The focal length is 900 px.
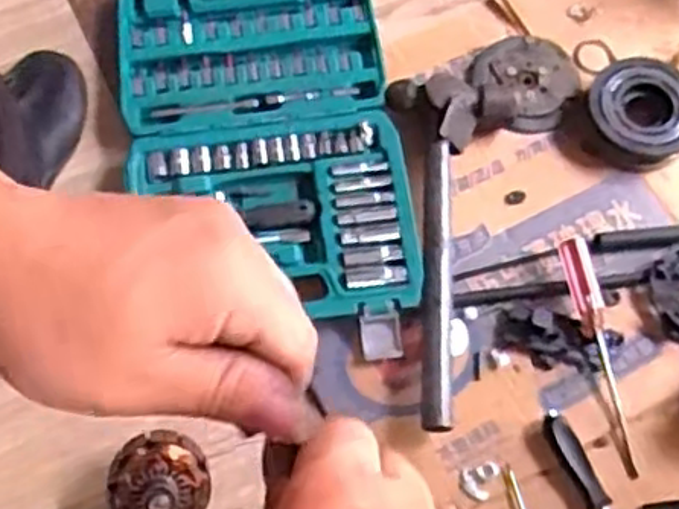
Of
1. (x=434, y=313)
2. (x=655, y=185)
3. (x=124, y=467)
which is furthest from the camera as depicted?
(x=655, y=185)

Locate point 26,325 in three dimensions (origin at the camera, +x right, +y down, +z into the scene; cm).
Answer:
(-9.1, 2.1, 25.7)

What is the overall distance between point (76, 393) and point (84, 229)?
0.162 feet

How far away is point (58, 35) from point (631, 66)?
575 millimetres

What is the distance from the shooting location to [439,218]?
799 mm

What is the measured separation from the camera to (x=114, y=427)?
74.1 centimetres

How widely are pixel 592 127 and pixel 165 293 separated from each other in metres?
0.683

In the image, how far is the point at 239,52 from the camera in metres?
0.879

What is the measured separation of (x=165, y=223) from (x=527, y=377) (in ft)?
1.801

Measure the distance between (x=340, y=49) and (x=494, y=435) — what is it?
395mm

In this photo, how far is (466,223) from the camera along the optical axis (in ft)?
2.713

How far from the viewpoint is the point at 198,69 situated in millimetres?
864

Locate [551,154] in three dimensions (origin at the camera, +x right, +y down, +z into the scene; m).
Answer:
(0.204, -0.096, 0.869)

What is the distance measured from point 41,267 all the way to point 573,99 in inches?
28.27

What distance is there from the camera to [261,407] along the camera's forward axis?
0.276 meters

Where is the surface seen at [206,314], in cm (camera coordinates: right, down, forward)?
(-4.0, 1.8, 26.8)

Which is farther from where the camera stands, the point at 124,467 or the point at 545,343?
the point at 545,343

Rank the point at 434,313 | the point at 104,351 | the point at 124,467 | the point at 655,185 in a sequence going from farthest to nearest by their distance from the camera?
the point at 655,185 > the point at 434,313 > the point at 124,467 > the point at 104,351

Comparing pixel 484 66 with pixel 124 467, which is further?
pixel 484 66

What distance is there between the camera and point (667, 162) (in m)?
0.858

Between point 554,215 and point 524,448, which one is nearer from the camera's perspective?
point 524,448

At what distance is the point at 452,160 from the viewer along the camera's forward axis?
84.0 cm

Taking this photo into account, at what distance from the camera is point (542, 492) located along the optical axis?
72.7 centimetres
